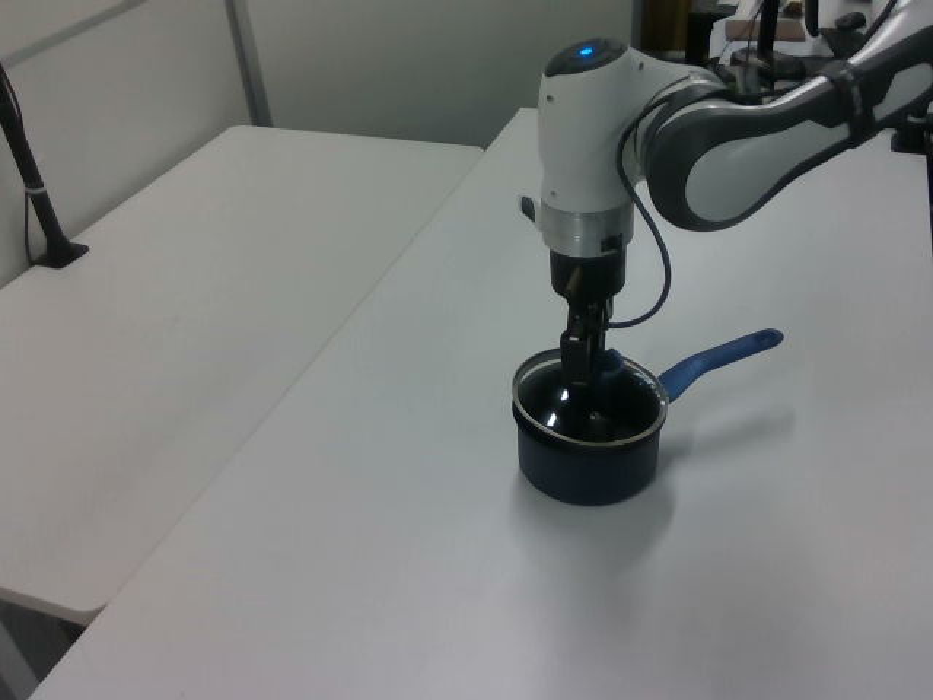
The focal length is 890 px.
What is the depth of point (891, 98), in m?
0.682
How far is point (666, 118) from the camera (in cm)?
72.1
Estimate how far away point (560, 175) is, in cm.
78.1
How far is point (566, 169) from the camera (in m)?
0.772
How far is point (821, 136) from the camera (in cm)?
68.6
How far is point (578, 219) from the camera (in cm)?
79.5
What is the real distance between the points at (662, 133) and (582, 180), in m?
0.087
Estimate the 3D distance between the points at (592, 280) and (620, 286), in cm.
3.6
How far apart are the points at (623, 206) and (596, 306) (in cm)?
12.4
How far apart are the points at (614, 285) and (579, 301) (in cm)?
3.6
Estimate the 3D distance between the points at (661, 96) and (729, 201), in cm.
12.1
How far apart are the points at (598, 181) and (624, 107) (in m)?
0.066
